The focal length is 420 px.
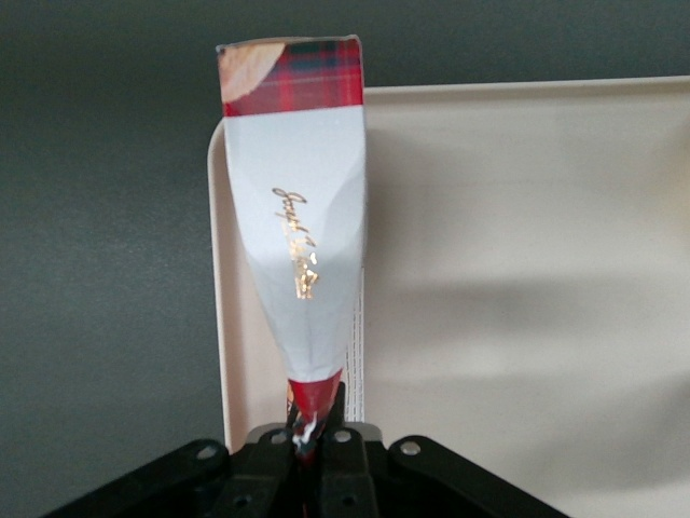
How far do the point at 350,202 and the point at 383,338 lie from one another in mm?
123

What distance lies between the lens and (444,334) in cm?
22.0

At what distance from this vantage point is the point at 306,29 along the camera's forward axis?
21.7 centimetres

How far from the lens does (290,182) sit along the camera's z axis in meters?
0.109

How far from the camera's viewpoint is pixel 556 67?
223mm

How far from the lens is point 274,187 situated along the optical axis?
0.360 ft

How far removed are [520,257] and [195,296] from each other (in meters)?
0.171

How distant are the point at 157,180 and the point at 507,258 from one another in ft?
0.612

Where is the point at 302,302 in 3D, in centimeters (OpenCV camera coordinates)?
(-1.2, 1.0, 11.2)

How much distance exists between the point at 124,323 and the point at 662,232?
29.0cm

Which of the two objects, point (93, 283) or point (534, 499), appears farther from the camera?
point (93, 283)

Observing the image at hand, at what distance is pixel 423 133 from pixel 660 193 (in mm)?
134

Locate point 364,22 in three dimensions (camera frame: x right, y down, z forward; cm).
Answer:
(0.9, -12.8, 21.9)

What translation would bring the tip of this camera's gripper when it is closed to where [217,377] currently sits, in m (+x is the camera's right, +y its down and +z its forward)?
(-0.056, 0.006, 0.052)

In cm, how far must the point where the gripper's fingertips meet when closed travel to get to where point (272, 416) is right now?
6.5

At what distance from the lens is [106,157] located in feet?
0.695

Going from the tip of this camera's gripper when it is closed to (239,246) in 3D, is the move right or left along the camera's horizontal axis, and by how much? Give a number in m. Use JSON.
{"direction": "left", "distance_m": 0.044}

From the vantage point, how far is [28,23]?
0.689 ft

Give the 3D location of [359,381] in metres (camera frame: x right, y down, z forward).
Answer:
(0.006, 0.061, 0.218)

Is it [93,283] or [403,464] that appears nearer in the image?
[403,464]

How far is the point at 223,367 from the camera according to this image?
0.208 meters

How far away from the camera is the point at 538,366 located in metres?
0.223

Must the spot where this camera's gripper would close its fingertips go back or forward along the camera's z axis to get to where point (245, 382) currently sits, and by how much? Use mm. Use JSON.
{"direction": "forward", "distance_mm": 52}

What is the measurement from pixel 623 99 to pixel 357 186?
0.196 m

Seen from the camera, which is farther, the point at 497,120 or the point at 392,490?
the point at 497,120
